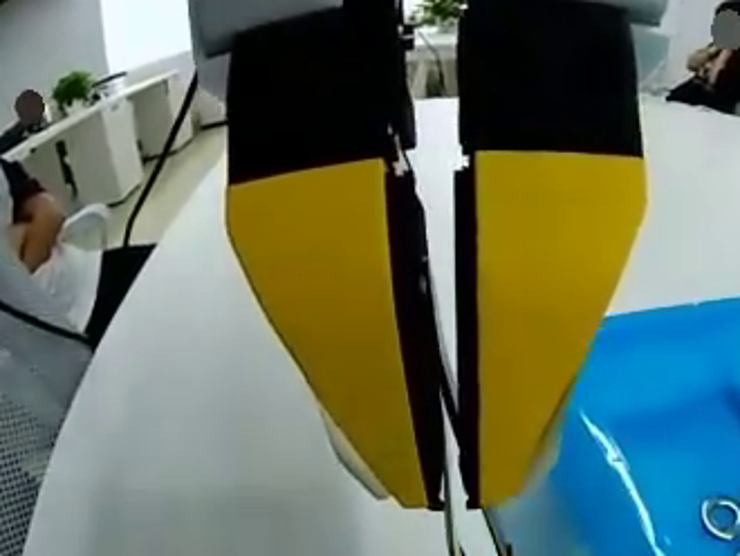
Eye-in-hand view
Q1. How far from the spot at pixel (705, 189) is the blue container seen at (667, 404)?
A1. A straight line from the blue container seen at (667, 404) to the spot at pixel (705, 189) would be 13.0 inches long.

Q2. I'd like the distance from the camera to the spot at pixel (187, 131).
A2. By my estimate, the spot at pixel (187, 131) is 163.3 inches from the camera.

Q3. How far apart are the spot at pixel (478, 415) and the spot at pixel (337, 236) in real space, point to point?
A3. The spot at pixel (337, 236) lies at a distance from the spot at pixel (478, 415) of about 1.2 inches.

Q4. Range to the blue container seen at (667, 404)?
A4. The camera's distance to the blue container seen at (667, 404) comes out to 6.7 inches.

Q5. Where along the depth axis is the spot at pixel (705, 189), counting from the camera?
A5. The scene depth at the spot at pixel (705, 189) is 15.1 inches.

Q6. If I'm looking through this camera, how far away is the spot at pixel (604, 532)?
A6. From where the picture was taken, the spot at pixel (604, 532) is about 4.6 inches away.

